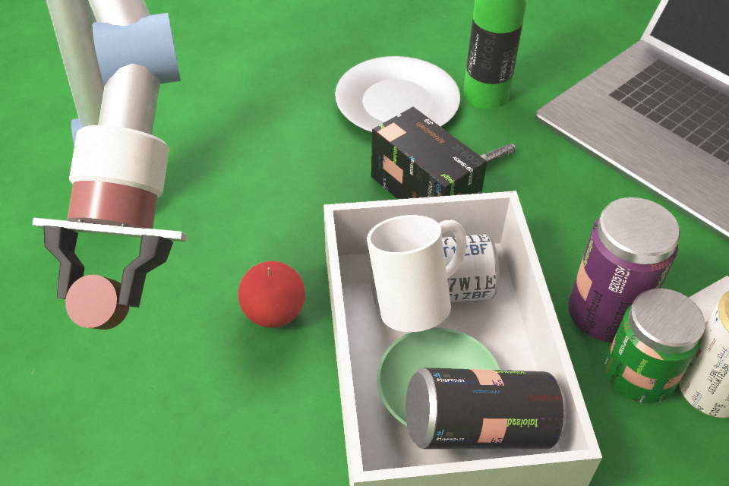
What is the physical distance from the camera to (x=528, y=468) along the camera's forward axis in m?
0.66

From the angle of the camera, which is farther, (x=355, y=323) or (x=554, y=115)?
(x=554, y=115)

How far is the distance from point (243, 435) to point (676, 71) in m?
0.74

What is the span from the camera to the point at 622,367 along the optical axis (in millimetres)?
755

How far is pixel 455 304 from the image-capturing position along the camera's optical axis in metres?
0.85

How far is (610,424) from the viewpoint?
76.1 cm

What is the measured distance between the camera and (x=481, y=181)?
0.90 metres

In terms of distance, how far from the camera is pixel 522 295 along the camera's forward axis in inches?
32.64

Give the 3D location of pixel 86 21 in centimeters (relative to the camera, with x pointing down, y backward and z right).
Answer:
(-20.9, -77.4, -26.2)

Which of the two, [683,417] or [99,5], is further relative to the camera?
[683,417]

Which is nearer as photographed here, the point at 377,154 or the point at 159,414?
the point at 159,414

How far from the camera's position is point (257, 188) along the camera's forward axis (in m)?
0.95

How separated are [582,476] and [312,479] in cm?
23.1

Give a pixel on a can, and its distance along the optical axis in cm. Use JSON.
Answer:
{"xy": [484, 409], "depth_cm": 66.1}

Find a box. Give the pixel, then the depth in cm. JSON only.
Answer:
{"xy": [423, 159], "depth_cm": 88.1}

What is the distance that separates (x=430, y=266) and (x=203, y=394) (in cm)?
25.0

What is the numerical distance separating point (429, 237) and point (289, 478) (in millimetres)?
248

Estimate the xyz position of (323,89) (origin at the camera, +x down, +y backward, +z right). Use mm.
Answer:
(-200, -1075, -53)

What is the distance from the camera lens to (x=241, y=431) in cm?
75.2
